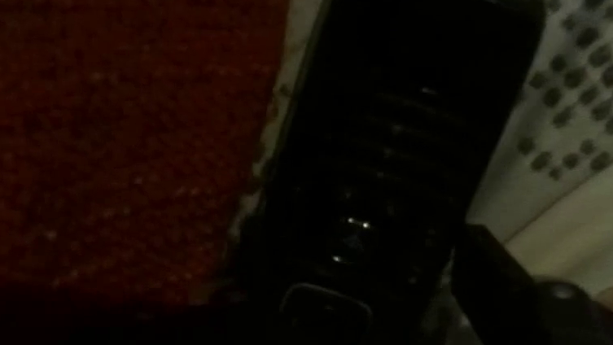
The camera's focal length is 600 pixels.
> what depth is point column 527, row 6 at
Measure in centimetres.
14.6 centimetres.
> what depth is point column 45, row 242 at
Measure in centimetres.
10.1 centimetres.
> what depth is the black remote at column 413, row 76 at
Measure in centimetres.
15.0 centimetres.
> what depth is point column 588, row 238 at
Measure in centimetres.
17.6 centimetres.
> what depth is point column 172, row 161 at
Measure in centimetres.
12.0 centimetres.
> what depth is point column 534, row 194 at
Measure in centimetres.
17.9 centimetres.
